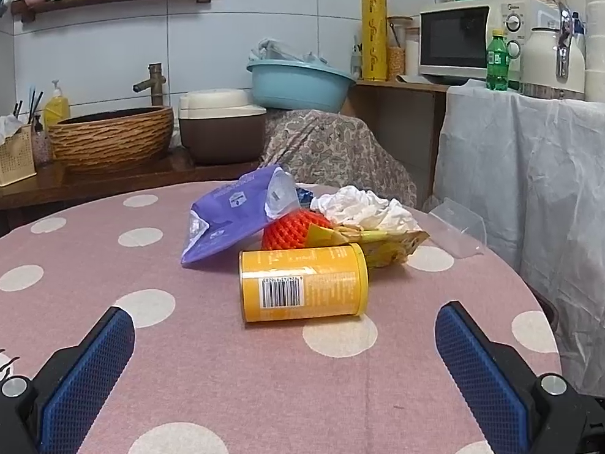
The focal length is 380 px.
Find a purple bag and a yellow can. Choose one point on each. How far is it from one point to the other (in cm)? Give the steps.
Purple bag: pixel (223, 219), depth ≈ 44.6 cm
Yellow can: pixel (304, 284), depth ≈ 31.6 cm
Difference in the image plane ≈ 10.3 cm
Depth difference = 44.6 - 31.6 = 13.0 cm
Straight-line distance = √(difference in the image plane² + depth difference²) = √(10.3² + 13.0²) = 16.6 cm
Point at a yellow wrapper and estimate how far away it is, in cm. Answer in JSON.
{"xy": [391, 246], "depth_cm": 38.7}
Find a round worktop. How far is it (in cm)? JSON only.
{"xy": [223, 402], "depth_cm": 24.7}
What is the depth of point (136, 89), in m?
1.106
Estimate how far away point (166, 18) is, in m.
1.201
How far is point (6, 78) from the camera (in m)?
0.969
